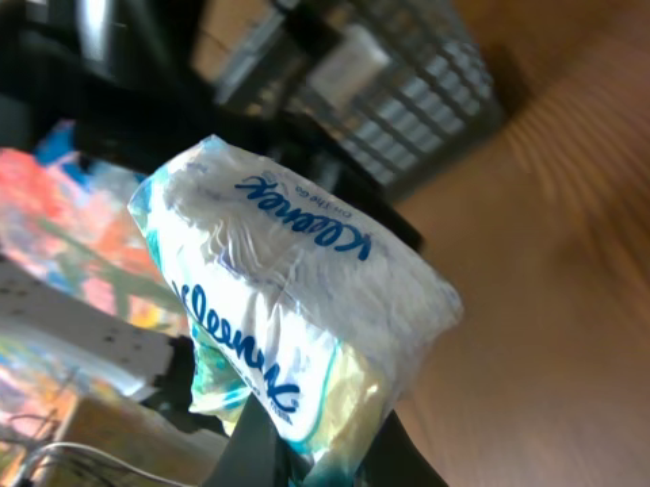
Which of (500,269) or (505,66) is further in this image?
(505,66)

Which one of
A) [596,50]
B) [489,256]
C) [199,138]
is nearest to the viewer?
[199,138]

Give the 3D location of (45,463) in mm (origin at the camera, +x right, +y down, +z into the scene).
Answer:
(-882, 694, 1329)

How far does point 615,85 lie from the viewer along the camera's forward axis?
0.435 meters

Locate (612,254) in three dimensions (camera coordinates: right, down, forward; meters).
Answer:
(0.218, 0.009, 0.343)

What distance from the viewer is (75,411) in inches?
56.45

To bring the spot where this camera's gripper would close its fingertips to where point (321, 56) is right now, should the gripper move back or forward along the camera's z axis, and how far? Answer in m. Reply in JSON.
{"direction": "forward", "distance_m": 0.136}

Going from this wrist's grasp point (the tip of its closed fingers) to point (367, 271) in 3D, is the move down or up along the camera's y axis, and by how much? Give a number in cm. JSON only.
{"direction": "up", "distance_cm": 3.0}

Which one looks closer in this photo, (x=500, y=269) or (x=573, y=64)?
(x=500, y=269)

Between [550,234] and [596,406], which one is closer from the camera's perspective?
[596,406]

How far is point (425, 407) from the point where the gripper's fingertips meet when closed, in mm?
331

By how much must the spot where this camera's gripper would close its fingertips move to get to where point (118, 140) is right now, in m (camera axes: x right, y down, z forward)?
(-0.105, -0.090, 0.132)

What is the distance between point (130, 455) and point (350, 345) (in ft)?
5.785

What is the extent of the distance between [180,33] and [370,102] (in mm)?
326

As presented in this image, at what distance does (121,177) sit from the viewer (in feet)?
3.261

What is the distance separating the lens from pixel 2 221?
1050 mm

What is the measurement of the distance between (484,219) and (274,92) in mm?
264

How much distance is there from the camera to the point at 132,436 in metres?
1.540

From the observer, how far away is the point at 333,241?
0.265 feet

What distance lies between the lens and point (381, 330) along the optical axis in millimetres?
71

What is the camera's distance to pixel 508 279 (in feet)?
1.325

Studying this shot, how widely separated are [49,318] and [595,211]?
0.499 metres

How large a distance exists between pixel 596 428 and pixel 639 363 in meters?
0.050

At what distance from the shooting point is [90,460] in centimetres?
140.8

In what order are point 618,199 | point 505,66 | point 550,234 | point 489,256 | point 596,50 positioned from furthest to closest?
point 505,66 > point 596,50 > point 489,256 > point 550,234 > point 618,199

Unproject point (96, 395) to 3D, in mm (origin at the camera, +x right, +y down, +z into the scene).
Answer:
(-807, 539, 1506)
